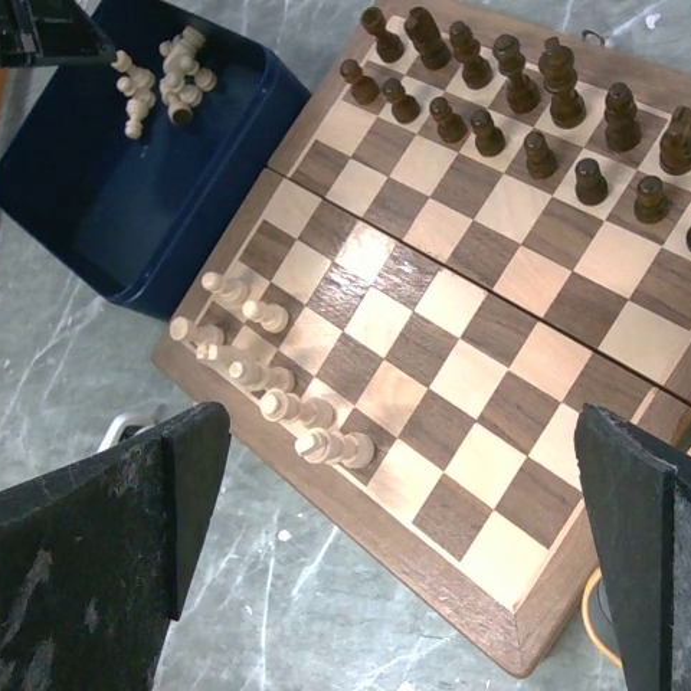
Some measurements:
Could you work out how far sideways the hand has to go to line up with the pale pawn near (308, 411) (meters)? I need to move sideways to line up with the pale pawn near (308, 411), and the move is 0.05 m left.
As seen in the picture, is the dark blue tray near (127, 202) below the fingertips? No.
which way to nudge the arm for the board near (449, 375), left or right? The board near (449, 375) is positioned to the gripper's right.
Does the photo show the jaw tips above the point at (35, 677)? Yes.
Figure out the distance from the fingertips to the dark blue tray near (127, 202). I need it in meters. Right now, the dark blue tray near (127, 202) is 0.41 m from the gripper tips.
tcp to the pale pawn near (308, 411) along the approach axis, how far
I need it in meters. In the pointing direction, the distance still to close between the jaws and the pale pawn near (308, 411) is 0.10 m.
